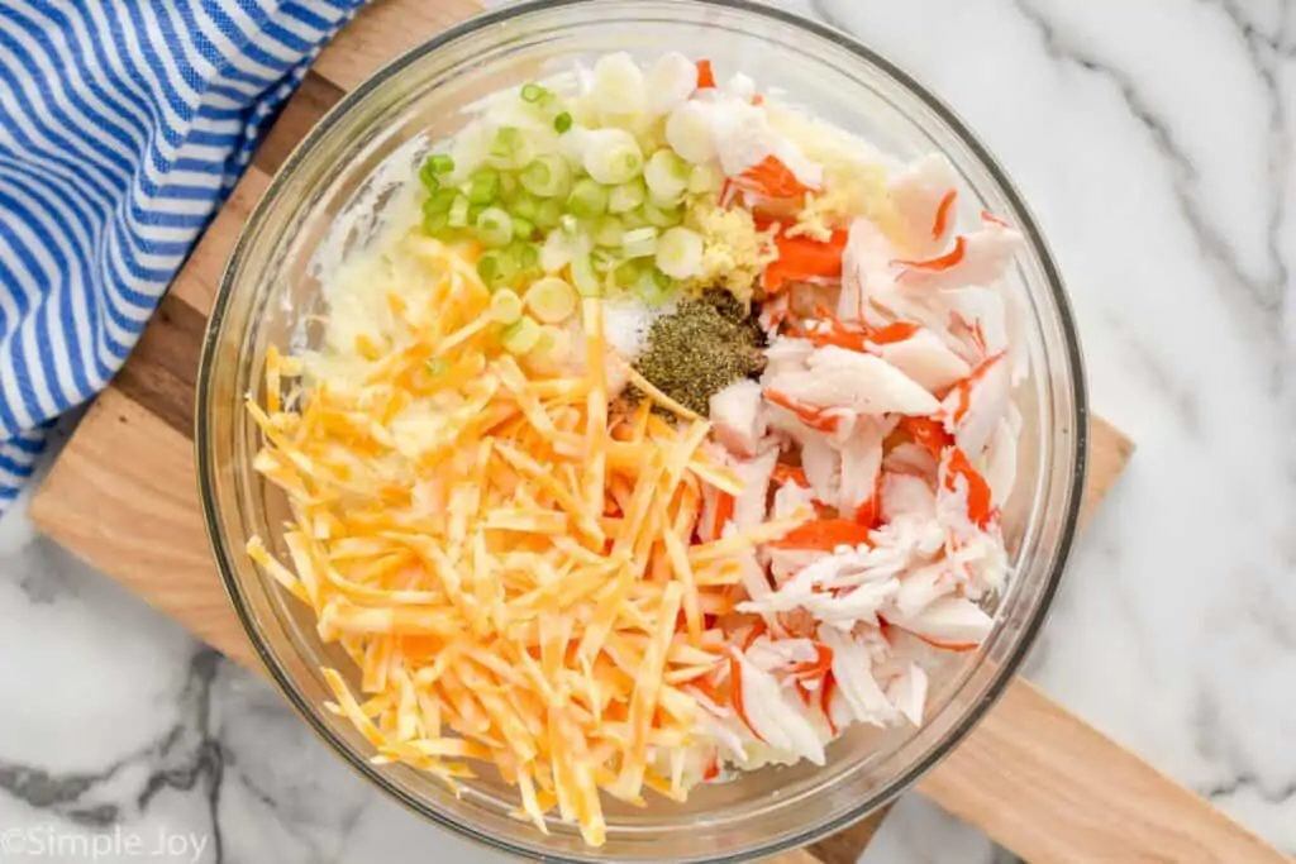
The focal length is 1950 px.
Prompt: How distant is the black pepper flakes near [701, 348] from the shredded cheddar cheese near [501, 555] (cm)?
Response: 7

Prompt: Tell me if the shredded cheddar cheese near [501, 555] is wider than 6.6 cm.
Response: Yes.

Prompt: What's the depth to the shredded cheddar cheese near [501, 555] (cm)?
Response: 49

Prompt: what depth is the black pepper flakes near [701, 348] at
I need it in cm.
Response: 50

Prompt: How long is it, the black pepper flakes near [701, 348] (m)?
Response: 0.04

